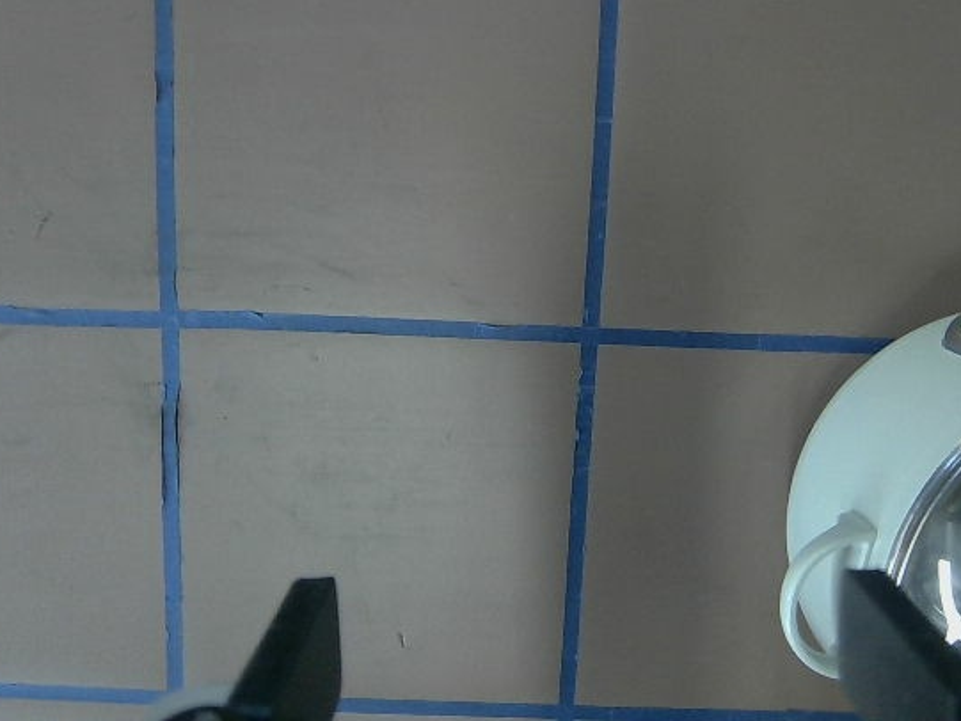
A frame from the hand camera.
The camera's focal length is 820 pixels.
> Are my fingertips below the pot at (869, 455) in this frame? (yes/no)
Yes.
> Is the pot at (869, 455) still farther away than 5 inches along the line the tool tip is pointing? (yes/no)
Yes.
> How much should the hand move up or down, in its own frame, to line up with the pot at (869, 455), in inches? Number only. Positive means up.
-1.8
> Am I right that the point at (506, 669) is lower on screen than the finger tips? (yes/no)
Yes.
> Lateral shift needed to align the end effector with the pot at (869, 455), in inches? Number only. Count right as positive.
+6.2
